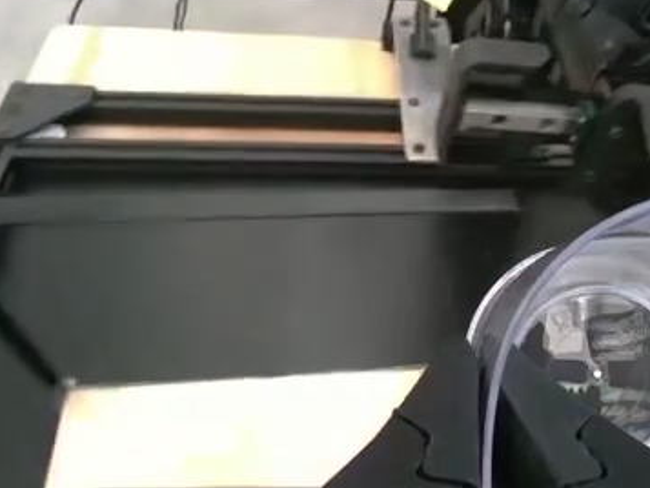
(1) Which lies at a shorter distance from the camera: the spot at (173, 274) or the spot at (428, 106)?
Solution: the spot at (173, 274)
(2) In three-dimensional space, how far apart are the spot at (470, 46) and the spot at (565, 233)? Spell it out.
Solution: ten inches
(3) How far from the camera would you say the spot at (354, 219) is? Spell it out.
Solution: seventeen inches
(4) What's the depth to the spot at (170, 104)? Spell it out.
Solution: twenty inches
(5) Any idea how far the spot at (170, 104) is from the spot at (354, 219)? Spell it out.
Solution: seven inches
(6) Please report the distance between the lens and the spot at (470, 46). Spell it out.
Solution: eight inches
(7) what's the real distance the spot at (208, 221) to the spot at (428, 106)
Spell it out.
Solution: eight inches
